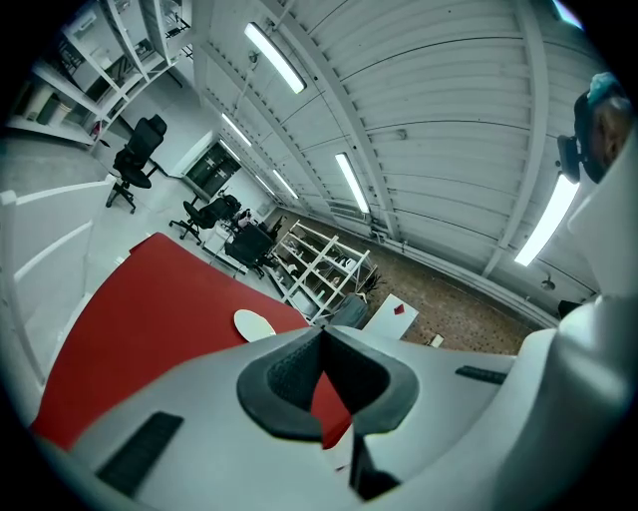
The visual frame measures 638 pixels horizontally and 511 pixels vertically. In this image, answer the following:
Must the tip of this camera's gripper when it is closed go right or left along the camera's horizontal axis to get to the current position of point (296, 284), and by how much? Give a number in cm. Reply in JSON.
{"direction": "left", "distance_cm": 44.3}

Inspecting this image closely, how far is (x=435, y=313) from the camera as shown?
201.5 cm

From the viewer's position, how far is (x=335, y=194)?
3.498 meters

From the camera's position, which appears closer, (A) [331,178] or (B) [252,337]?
(B) [252,337]

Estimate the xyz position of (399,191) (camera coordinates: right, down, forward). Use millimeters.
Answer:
(1244, -974, 2053)

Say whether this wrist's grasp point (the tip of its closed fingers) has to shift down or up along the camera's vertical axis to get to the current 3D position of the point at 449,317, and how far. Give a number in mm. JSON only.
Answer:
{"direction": "down", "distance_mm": 967}

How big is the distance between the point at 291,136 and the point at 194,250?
109.40 inches

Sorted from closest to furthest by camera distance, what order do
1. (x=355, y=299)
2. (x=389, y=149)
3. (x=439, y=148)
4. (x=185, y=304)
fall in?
(x=185, y=304) → (x=439, y=148) → (x=389, y=149) → (x=355, y=299)

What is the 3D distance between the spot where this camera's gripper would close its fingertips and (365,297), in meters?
2.514

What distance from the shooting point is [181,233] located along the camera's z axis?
6.207 feet

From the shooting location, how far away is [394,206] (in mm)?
2430

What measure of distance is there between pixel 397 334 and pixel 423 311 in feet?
2.629

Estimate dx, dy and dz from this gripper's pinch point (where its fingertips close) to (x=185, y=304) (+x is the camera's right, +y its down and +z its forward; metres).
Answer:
(-0.325, 0.068, 0.173)

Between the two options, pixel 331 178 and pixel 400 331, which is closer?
pixel 400 331

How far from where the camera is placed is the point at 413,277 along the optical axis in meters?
2.492

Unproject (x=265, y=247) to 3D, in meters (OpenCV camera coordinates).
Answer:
(-0.729, -0.104, 2.028)

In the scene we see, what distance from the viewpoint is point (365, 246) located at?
332.2 cm

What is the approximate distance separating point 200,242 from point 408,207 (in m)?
3.440

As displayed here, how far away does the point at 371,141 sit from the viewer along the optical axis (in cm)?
164.6

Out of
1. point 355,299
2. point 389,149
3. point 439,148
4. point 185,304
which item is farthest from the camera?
point 355,299

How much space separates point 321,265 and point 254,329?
9.557 feet

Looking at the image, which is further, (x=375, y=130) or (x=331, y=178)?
(x=331, y=178)

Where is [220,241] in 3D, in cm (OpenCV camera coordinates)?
(-154.9, -21.4, 215.5)

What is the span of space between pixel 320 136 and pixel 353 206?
163.1 cm

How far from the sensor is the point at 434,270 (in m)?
2.360

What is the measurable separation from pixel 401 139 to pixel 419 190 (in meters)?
0.749

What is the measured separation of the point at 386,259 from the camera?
9.578 ft
